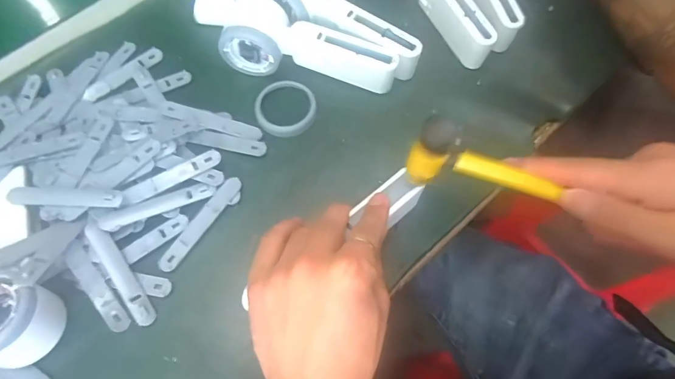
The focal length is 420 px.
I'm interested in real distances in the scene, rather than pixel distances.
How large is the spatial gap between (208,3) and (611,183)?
396 millimetres

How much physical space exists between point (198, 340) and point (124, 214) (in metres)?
0.121

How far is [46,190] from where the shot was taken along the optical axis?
34.1 cm

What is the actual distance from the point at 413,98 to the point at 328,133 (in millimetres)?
92

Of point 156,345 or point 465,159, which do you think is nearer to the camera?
point 465,159

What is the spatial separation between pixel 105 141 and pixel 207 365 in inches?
8.32

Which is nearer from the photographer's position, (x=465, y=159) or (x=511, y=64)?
(x=465, y=159)

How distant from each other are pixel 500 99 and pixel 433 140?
0.260 feet

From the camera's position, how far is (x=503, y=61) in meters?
0.420

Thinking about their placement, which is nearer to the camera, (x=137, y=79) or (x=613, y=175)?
(x=613, y=175)

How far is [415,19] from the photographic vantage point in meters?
0.444

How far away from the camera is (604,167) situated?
261 millimetres

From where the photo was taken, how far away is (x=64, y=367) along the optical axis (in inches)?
12.40

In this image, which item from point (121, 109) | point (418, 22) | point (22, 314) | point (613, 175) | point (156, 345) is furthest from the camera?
point (418, 22)

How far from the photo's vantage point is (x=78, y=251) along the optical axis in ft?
1.093

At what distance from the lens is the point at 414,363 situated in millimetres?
821

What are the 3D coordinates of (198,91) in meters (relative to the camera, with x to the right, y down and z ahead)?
(-0.137, -0.097, 0.410)

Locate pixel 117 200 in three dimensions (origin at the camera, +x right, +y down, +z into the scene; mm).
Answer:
(-179, 9, 338)

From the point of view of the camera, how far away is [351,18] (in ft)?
1.286

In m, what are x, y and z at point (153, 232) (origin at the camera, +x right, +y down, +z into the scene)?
(-0.155, 0.037, 0.350)

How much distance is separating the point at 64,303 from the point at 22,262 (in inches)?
1.74

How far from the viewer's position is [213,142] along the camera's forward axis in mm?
385

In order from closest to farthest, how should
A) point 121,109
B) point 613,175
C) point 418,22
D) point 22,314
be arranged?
1. point 613,175
2. point 22,314
3. point 121,109
4. point 418,22
